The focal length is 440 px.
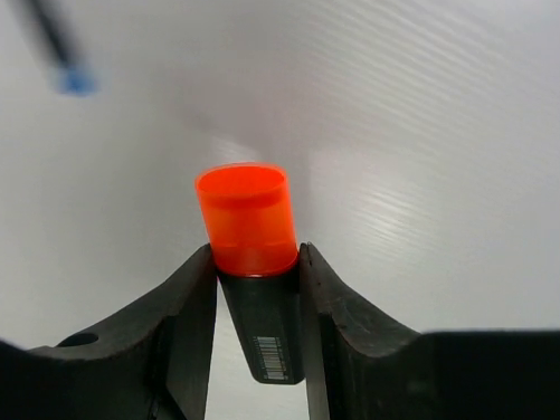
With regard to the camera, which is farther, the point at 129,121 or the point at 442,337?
the point at 129,121

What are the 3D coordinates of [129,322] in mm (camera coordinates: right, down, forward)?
(-29, 21, 83)

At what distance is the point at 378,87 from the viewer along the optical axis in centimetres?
17.3

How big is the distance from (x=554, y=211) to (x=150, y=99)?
18.2cm

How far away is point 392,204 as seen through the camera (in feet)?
0.652

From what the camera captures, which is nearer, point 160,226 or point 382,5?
point 382,5

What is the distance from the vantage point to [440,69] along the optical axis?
0.550 ft

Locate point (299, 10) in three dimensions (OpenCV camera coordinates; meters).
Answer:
(0.007, -0.074, 0.161)

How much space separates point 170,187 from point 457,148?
12.7cm

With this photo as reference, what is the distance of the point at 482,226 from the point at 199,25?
0.149 meters

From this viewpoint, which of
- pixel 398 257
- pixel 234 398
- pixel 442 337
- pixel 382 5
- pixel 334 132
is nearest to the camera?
pixel 442 337

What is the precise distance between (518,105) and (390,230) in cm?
7.4

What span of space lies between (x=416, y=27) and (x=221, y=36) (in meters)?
0.073

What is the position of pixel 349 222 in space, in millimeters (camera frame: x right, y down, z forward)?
(32, 6, 205)

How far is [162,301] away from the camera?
0.313 ft

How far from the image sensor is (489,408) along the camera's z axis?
3.1cm

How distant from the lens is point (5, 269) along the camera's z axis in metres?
0.239

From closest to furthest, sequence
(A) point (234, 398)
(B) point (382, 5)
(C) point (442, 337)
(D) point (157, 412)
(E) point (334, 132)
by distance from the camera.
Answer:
(C) point (442, 337), (D) point (157, 412), (B) point (382, 5), (E) point (334, 132), (A) point (234, 398)

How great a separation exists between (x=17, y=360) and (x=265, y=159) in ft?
0.528

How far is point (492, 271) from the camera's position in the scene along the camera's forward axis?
21.2 cm

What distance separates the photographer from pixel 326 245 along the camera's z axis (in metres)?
0.213

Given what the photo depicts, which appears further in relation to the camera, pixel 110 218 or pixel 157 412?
pixel 110 218

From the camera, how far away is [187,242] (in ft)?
0.718
